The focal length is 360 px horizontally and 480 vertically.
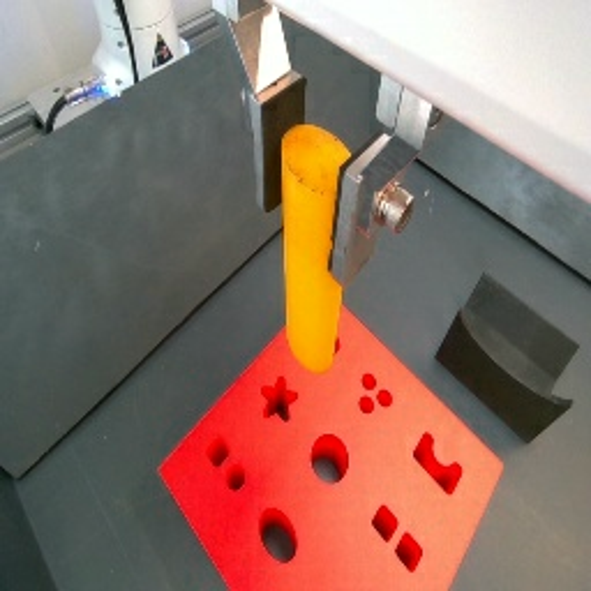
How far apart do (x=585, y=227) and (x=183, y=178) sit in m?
0.535

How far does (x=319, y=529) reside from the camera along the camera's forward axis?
0.307 meters

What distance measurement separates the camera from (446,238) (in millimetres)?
535

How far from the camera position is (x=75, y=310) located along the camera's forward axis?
0.385 m

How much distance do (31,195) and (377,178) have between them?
0.380m

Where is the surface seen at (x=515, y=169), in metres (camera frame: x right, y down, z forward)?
(0.331, -0.140, 0.521)

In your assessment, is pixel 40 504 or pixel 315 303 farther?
pixel 40 504

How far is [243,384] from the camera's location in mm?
367

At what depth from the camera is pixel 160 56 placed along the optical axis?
543 mm

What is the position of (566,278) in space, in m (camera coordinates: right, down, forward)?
(0.392, -0.021, 0.504)

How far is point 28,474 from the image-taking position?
0.370m

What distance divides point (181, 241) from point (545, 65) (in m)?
0.426

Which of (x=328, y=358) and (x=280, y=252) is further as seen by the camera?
(x=280, y=252)

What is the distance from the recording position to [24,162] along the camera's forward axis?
0.356 metres

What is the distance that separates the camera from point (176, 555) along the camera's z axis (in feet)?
1.113

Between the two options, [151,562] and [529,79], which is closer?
[529,79]

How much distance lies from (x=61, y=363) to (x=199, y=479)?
7.22 inches
